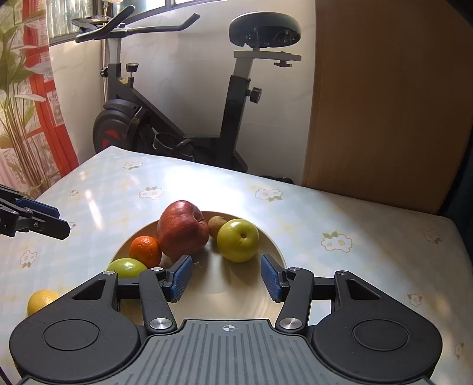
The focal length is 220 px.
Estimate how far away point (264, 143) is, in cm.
101.3
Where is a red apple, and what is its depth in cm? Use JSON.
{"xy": [183, 229], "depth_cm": 22.6}
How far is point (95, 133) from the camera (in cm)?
98.2
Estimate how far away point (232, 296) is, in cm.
21.8
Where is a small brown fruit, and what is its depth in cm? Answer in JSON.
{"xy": [215, 222], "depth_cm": 26.6}
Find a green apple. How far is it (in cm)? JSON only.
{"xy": [239, 237], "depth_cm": 23.0}
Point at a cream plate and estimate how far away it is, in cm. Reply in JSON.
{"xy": [224, 289], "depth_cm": 22.5}
